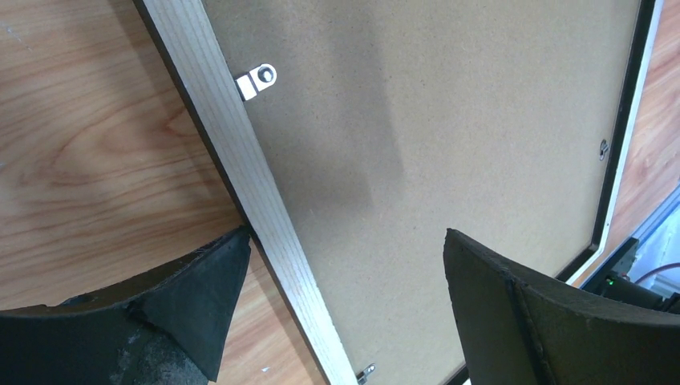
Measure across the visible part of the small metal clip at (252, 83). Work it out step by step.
True size ≈ 1.5 cm
Endpoints: (240, 91), (275, 70)
Size in the image = √((275 − 240)² + (91 − 70)²) = 41 px
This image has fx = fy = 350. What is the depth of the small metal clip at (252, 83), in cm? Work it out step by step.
Depth = focal length × true size / size in the image = 350 × 1.5 / 41 = 12.8 cm
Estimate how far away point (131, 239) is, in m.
0.13
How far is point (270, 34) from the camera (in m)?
0.12
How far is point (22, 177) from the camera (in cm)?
10.4
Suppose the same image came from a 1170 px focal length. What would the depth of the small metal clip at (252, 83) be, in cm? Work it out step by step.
Depth = focal length × true size / size in the image = 1170 × 1.5 / 41 = 42.8 cm
